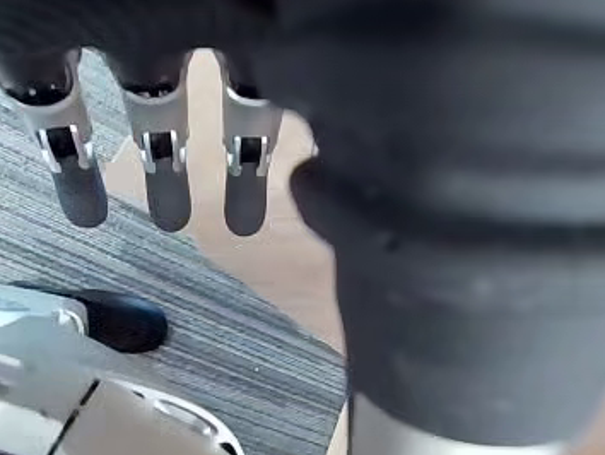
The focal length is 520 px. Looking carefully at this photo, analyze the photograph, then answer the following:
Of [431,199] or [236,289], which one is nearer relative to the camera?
[431,199]

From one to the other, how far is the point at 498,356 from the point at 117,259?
58.6cm

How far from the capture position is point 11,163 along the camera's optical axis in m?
0.544

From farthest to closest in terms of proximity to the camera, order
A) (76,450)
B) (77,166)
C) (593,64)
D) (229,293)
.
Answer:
(229,293)
(77,166)
(76,450)
(593,64)

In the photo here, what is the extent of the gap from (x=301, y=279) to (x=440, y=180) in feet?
1.379

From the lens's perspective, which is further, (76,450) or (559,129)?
(76,450)

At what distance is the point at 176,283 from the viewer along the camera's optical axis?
0.617m

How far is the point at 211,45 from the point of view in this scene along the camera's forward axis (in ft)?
0.230

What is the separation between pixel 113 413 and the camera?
87 mm

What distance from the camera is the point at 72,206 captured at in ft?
0.581

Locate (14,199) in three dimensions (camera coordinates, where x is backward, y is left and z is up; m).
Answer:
(-0.542, 0.312, 0.033)

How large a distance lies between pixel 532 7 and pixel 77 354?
0.118 m

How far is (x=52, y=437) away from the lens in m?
0.075

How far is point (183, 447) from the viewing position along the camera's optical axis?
3.60 inches

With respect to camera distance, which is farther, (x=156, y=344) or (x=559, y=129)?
(x=156, y=344)

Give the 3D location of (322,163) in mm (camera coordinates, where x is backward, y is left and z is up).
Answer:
(-56, -2, 6)

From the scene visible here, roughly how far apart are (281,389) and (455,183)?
66.3cm

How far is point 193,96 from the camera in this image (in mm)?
284

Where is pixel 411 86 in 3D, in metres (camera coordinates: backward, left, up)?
(-0.045, -0.008, 0.011)

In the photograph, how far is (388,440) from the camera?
0.061m

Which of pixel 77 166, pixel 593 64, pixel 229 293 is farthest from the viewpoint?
pixel 229 293

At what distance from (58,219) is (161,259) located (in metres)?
0.124
